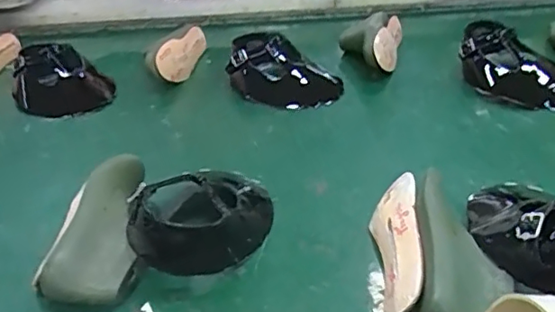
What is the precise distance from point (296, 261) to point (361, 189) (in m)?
0.120

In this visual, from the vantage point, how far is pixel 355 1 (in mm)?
1025

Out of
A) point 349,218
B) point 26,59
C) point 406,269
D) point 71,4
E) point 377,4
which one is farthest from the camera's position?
point 71,4

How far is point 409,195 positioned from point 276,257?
0.136 m

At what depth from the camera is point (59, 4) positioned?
1.153 meters

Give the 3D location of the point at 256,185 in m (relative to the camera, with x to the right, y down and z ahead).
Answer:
(-0.023, 0.032, 0.641)

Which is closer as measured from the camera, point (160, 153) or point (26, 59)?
point (160, 153)

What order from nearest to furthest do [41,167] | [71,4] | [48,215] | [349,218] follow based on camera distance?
[349,218], [48,215], [41,167], [71,4]

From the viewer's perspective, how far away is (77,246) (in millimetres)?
527

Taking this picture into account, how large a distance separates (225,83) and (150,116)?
0.125 meters

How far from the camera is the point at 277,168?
679mm

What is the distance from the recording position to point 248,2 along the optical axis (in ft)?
3.693

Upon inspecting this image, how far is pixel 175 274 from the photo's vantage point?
1.731 feet

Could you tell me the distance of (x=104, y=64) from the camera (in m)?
1.203

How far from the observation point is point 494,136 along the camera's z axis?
0.681 m

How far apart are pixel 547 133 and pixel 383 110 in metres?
0.197

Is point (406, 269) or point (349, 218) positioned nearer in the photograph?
point (406, 269)

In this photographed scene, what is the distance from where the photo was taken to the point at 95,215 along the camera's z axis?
0.546 m

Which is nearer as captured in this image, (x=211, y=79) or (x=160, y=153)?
(x=160, y=153)

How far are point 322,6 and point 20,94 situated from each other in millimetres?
534

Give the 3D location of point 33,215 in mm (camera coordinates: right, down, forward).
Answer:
(-272, 67, 648)

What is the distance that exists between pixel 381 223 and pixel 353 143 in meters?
0.173

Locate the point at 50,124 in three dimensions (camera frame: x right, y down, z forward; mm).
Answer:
(-329, -45, 839)
